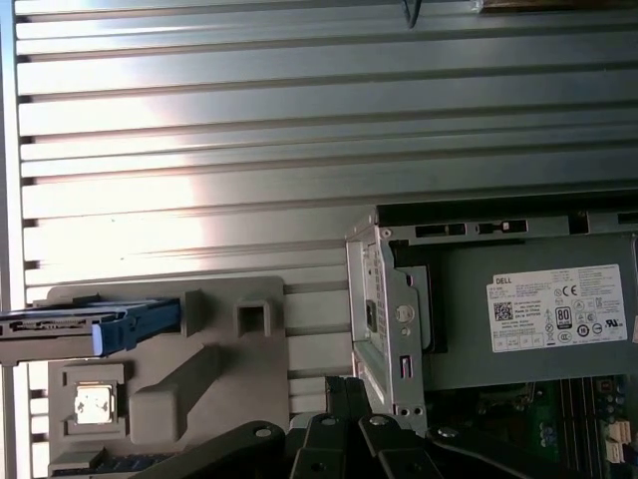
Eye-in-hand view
Measured from the camera, the ribbed table located at (151, 225) sits behind the surface at (524, 264) by 0.155 m.
distance from the surface at (292, 208) to the ribbed table located at (151, 225) is roughly 0.135 m
The segment joining the surface at (599, 19) and the surface at (405, 164) has a length of 0.251 m.
Measured from the camera, the surface at (532, 367) is 0.216 m away.
The surface at (292, 208) lies at roughly 0.377 m from the camera.
In this image, the depth of the surface at (113, 324) is roughly 0.214 m.
The depth of the surface at (405, 164) is 0.382 m.
